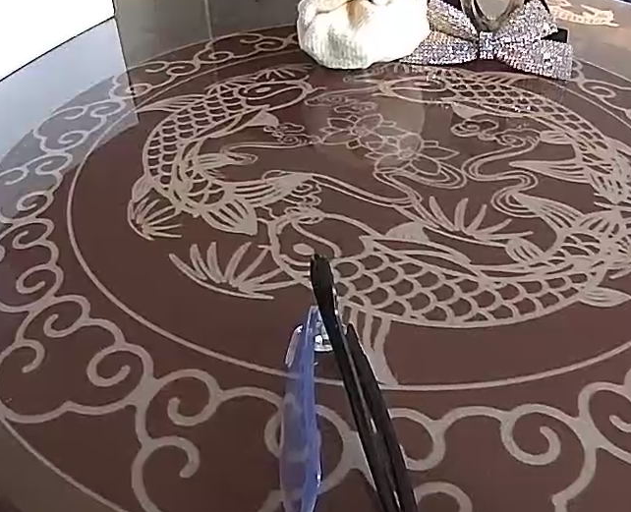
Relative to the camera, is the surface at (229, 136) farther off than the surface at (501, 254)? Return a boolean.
true
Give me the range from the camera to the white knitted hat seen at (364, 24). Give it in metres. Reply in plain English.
Approximately 0.269 m.
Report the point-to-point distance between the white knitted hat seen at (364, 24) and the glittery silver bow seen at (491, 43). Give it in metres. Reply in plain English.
My estimate is 0.074 m.
